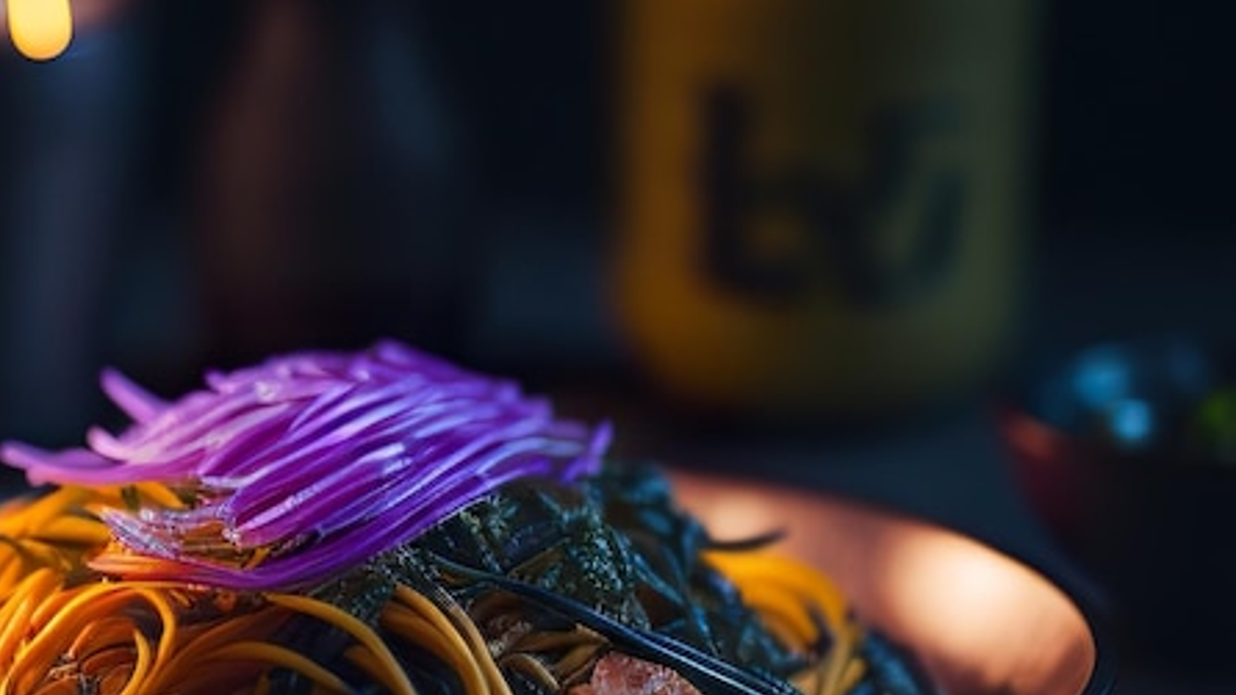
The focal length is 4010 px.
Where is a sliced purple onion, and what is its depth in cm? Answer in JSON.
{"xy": [311, 463], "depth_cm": 56.5}
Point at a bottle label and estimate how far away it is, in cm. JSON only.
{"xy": [832, 206], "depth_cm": 92.2}
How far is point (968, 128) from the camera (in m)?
0.92
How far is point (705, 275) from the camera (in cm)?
94.5
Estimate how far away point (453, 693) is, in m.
0.55
